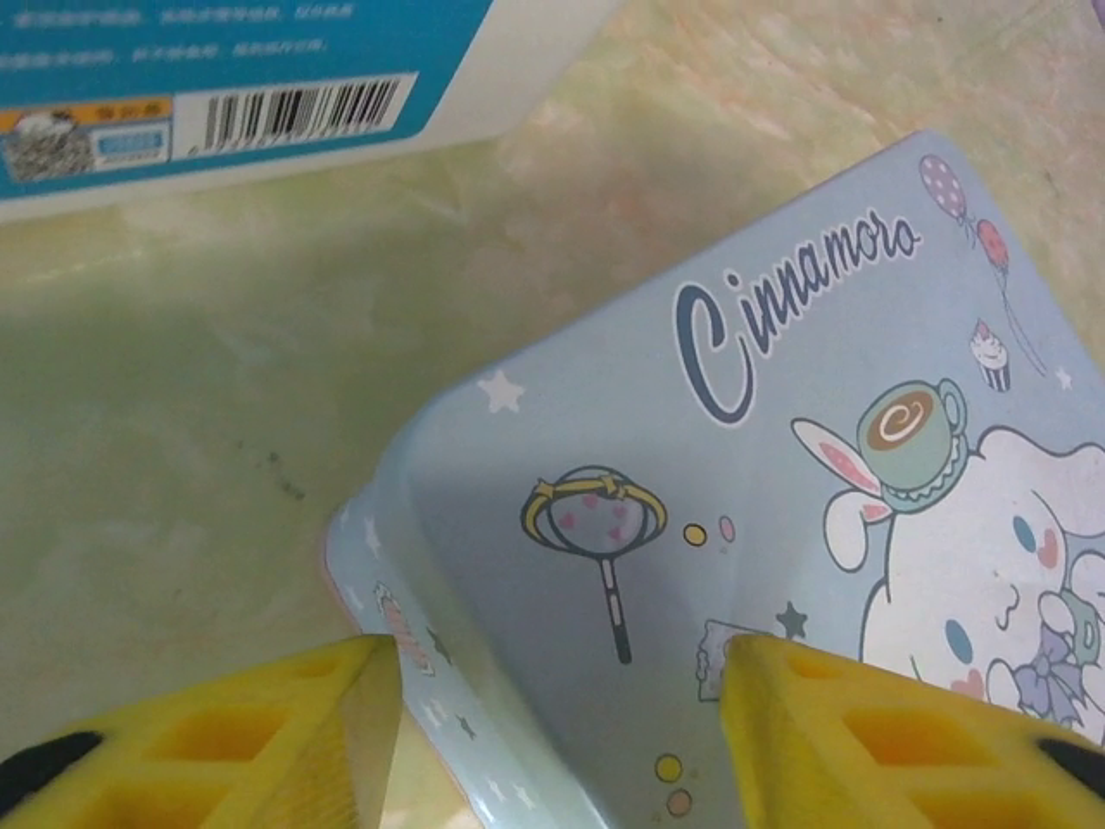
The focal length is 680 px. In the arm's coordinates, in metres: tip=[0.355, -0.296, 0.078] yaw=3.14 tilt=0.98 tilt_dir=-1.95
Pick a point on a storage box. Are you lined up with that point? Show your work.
Storage box: pixel (208, 87)
Where the gripper would land if it went straight down: (560, 626)
Offset right in the image ≈ -0.061 m
Offset up in the image ≈ 0.086 m
Image right, in the arm's axes = (cos(yaw), sin(yaw)) = (cos(3.14), sin(3.14)) = (-1.000, 0.002)
Image up, in the arm's axes = (-sin(yaw), cos(yaw)) = (-0.002, -1.000)
Move = offset right · image right + offset up · image up = -0.061 · (-1.000, 0.002) + 0.086 · (-0.002, -1.000) = (0.061, -0.086) m
Goal = tip + move = (0.355, -0.296) + (0.061, -0.086) = (0.416, -0.382) m
Length of the move = √(0.061² + (-0.086)²) = 0.105 m
Lined up (within 0.02 m)? 0.105 ≥ 0.02, so no
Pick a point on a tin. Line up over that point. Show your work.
Tin: pixel (777, 518)
Where the gripper would land if it went straight down: (560, 626)
Offset right in the image ≈ 0.034 m
Offset up in the image ≈ 0.018 m
Image right, in the arm's axes = (cos(yaw), sin(yaw)) = (cos(3.14), sin(3.14)) = (-1.000, 0.002)
Image up, in the arm's axes = (-sin(yaw), cos(yaw)) = (-0.002, -1.000)
Move = offset right · image right + offset up · image up = 0.034 · (-1.000, 0.002) + 0.018 · (-0.002, -1.000) = (-0.034, -0.018) m
Goal = tip + move = (0.355, -0.296) + (-0.034, -0.018) = (0.321, -0.314) m
Length of the move = √((-0.034)² + (-0.018)²) = 0.038 m
Lined up already (within 0.02 m)? 0.038 ≥ 0.02, so no
